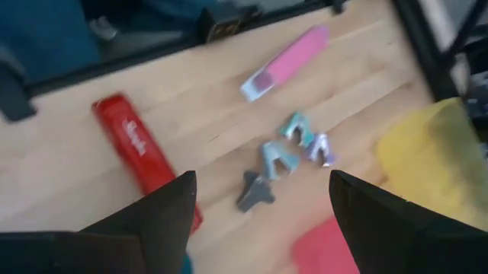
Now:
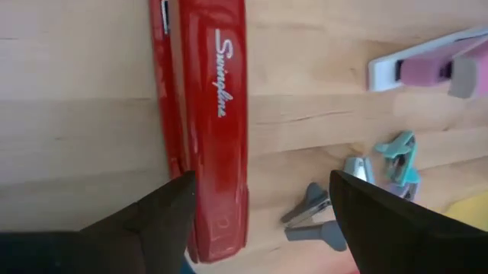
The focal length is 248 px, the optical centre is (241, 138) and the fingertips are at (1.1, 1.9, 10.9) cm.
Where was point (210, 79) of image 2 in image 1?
[129, 143]
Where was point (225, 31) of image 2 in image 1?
[127, 120]
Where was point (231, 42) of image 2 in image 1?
[133, 121]
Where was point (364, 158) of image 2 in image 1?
[271, 142]
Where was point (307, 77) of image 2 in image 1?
[203, 114]
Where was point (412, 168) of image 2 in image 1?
[308, 132]
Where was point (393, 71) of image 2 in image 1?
[255, 85]
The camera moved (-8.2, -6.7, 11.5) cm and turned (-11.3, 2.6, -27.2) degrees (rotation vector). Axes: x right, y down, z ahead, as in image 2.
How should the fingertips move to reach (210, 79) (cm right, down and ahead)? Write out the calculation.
Same point in image 1: (129, 143)
Lens distortion: small
With the camera's turn undone = (129, 143) rotated by (11.3, -2.6, 27.2) degrees = (134, 37)
Disparity in x = 134 − 210 = -76 px
Pixels from centre = 134 − 241 = -107 px
Depth = (focal length × move right − pixels from centre × move ahead) ÷ disparity = (248 × (-8.2) − (-107) × 11.5) ÷ (-76) = (-2033.6 − (-1230.5)) ÷ (-76) = -803.1 ÷ (-76) = 10.6 cm
Right of the camera = (x − centre x) × depth ÷ focal length = (210 − 241) × 10.6 ÷ 248 = -1.3 cm
Down from the camera = (y − centre y) × depth ÷ focal length = (79 − 138) × 10.6 ÷ 248 = -2.5 cm
Offset = (right, down, depth) − fingertips = (-1.3, -2.5, 10.6) − (1.1, 1.9, 10.9) = (-2.4, -4.4, -0.3) cm
Between the fingers? no
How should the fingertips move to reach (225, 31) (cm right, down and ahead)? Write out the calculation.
Same point in image 1: (127, 120)
Lens distortion: small
With the camera's turn undone = (127, 120) rotated by (11.3, -2.6, 27.2) degrees = (141, 12)
Disparity in x = 141 − 225 = -84 px
Pixels from centre = 141 − 241 = -100 px
Depth = (focal length × move right − pixels from centre × move ahead) ÷ disparity = (248 × (-8.2) − (-100) × 11.5) ÷ (-84) = (-2033.6 − (-1150)) ÷ (-84) = -883.6 ÷ (-84) = 10.5 cm
Right of the camera = (x − centre x) × depth ÷ focal length = (225 − 241) × 10.5 ÷ 248 = -0.7 cm
Down from the camera = (y − centre y) × depth ÷ focal length = (31 − 138) × 10.5 ÷ 248 = -4.5 cm
Offset = (right, down, depth) − fingertips = (-0.7, -4.5, 10.5) − (1.1, 1.9, 10.9) = (-1.8, -6.4, -0.4) cm
Between the fingers? no
